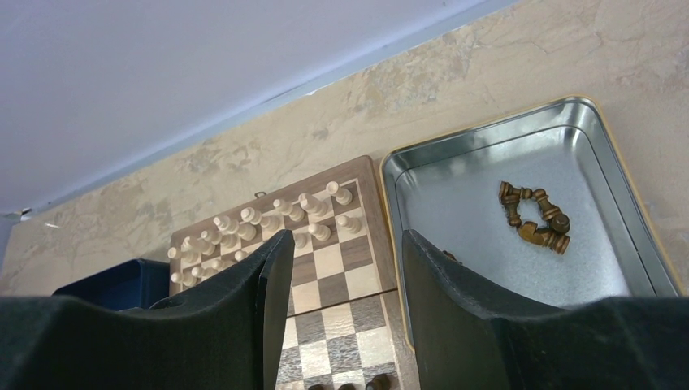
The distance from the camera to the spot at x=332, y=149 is 428 millimetres.
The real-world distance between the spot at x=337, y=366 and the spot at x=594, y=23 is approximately 413 millimetres.
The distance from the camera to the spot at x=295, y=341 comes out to 344 millimetres.
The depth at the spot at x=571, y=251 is 290 millimetres.
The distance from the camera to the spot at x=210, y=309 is 66 millimetres.
